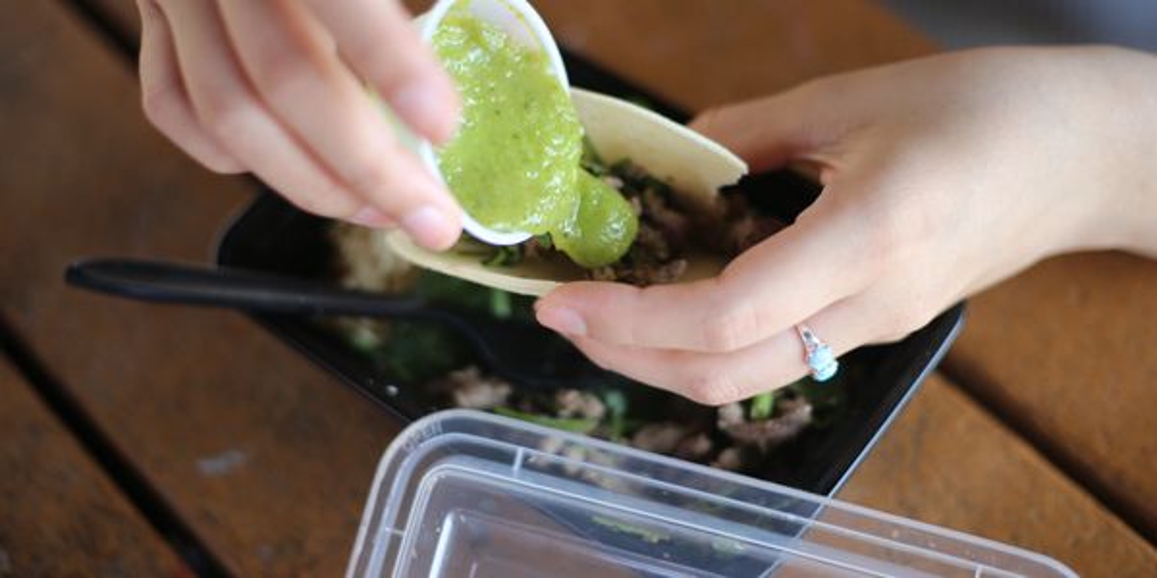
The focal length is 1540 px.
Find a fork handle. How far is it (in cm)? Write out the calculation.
Location: (230, 289)
Opposite edges: (68, 270), (419, 309)
Size in pixels = √((419 - 68)² + (309 - 270)²) = 353 px
Physical size ≈ 10.6 cm
Depth = focal length × physical size / size in pixels = 1540 × 10.6 / 353 = 46.2 cm
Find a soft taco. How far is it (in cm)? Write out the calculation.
Location: (650, 189)
Opposite edges: (400, 255), (743, 170)
Size in pixels = √((743 - 400)² + (255 - 170)²) = 353 px
Physical size ≈ 10.4 cm
Depth = focal length × physical size / size in pixels = 1540 × 10.4 / 353 = 45.4 cm
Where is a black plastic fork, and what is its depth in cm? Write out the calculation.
Location: (315, 297)
Opposite edges: (68, 266), (612, 374)
Size in pixels = √((612 - 68)² + (374 - 266)²) = 555 px
Physical size ≈ 17.0 cm
Depth = focal length × physical size / size in pixels = 1540 × 17.0 / 555 = 47.2 cm
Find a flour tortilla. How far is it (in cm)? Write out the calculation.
Location: (612, 143)
Opposite edges: (423, 266), (716, 143)
Size in pixels = √((716 - 423)² + (266 - 143)²) = 318 px
Physical size ≈ 9.3 cm
Depth = focal length × physical size / size in pixels = 1540 × 9.3 / 318 = 45.0 cm
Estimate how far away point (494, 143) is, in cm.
40.4
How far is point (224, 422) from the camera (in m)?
0.50
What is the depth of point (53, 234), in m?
0.53
